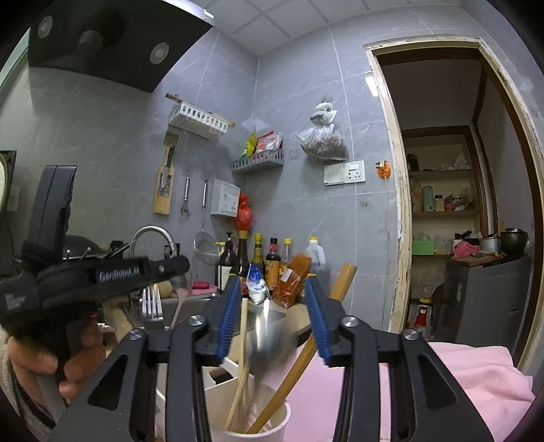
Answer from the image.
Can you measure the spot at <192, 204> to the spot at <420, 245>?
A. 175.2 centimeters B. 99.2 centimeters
A. 175.2 centimeters

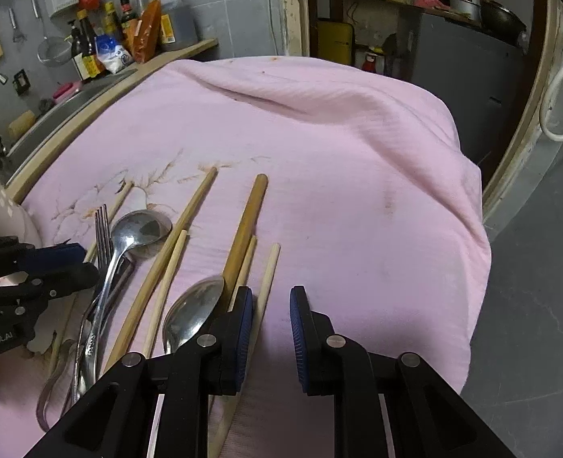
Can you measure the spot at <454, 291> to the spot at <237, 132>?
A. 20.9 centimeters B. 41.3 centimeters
A. 20.9 centimeters

